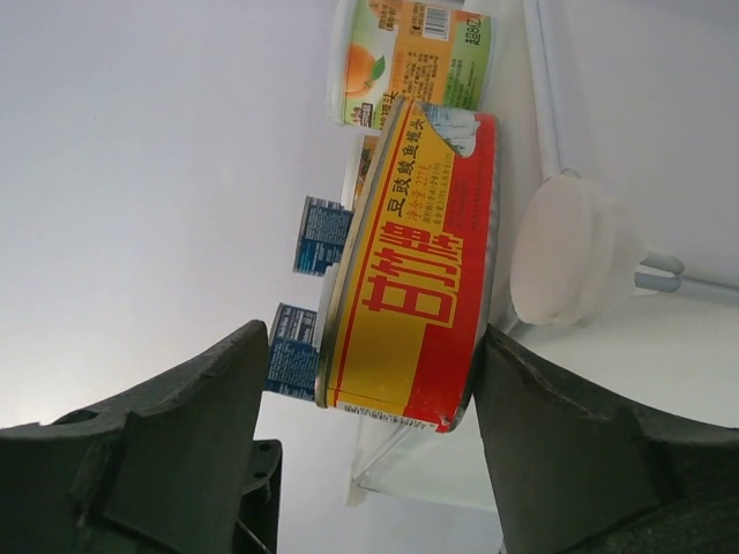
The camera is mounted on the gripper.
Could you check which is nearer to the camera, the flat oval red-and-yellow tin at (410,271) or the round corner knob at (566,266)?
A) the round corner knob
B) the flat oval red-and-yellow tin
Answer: A) the round corner knob
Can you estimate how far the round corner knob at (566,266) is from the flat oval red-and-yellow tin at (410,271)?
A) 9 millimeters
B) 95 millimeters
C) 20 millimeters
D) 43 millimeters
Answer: D) 43 millimeters
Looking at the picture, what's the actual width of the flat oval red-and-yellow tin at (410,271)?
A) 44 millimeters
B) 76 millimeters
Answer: A) 44 millimeters
